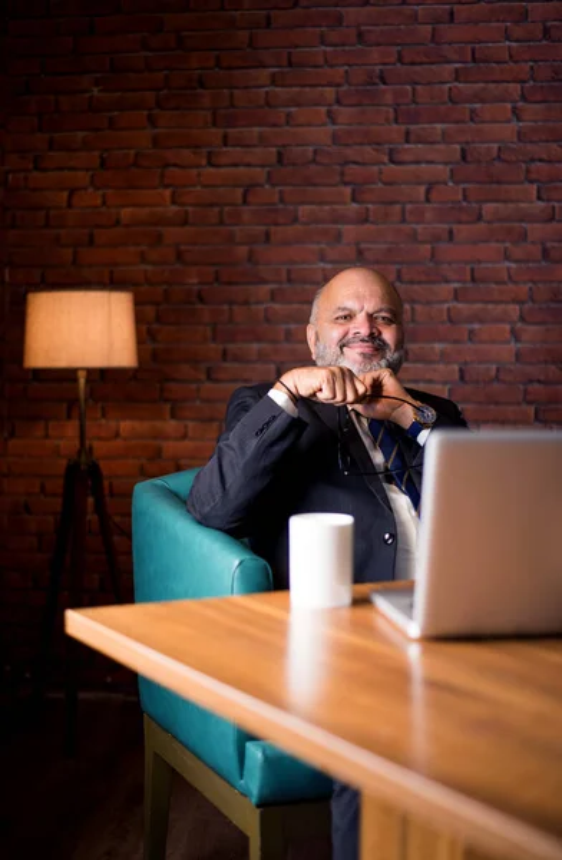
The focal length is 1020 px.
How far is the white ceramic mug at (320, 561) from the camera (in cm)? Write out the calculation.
Endpoints: (320, 513), (320, 610)
Physical span: about 13.0 cm
Span in pixels = 610 - 513 = 97 px
Distance = focal length * physical span / span in pixels = 1020 * 13.0 / 97 = 136.7 cm
